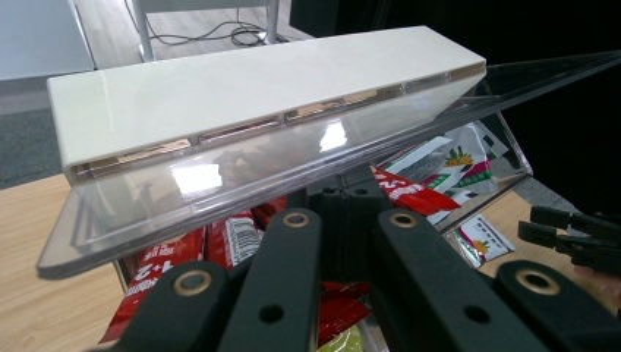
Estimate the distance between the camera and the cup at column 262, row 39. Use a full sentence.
I can't see the cup here.
Point to the cream-white bar.
column 257, row 88
From the camera, how far is point column 486, row 267? Use a full sentence.
The distance from the camera to point column 486, row 267 comes out to 16.4 in.
